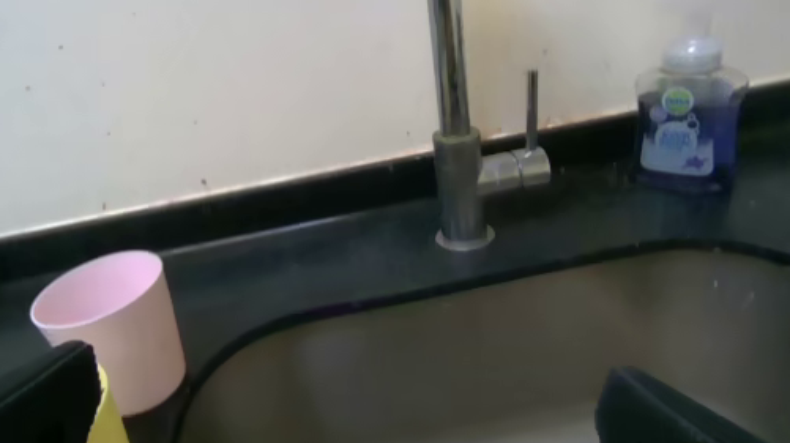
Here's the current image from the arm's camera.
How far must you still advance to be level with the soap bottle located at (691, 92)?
Something like 34.2 centimetres.
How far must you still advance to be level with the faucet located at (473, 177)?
Something like 29.2 centimetres.
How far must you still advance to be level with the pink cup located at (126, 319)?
Something like 15.5 centimetres.
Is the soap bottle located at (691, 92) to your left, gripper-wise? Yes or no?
No.
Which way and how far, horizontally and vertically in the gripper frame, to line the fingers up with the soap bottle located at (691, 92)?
You'd move 27.1 centimetres to the right and 4.3 centimetres down.
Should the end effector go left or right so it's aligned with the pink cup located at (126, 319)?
I'd say left.
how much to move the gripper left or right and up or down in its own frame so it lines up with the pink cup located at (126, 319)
To line the gripper up with the pink cup located at (126, 319) in its own frame, it should move 12.9 centimetres to the left and 12.3 centimetres down.
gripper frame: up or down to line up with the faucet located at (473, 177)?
In the gripper's own frame, the vertical direction toward the faucet located at (473, 177) is down.
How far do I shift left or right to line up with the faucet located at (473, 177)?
Around 9.2 centimetres to the right.
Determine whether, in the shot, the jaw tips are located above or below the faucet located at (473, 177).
The jaw tips appear below the faucet located at (473, 177) in the shot.
